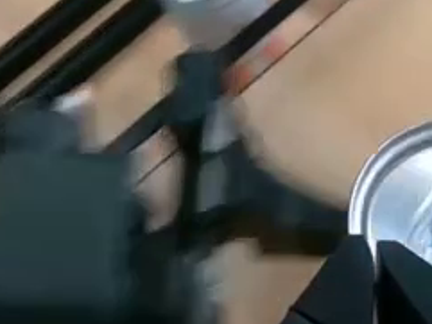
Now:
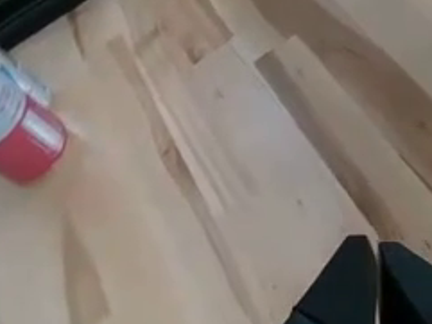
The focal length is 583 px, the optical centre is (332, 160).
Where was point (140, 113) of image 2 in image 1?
out of view
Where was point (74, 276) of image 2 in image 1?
out of view
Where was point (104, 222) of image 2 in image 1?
out of view
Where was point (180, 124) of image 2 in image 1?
out of view
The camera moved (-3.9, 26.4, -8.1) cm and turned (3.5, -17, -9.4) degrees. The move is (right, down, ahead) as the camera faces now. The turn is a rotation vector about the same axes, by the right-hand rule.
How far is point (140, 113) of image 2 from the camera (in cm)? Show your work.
Match in image 1: out of view, so can't triangulate
Depth ≈ 49.4 cm
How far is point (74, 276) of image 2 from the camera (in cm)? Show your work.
Match in image 1: out of view, so can't triangulate
Depth ≈ 42.6 cm
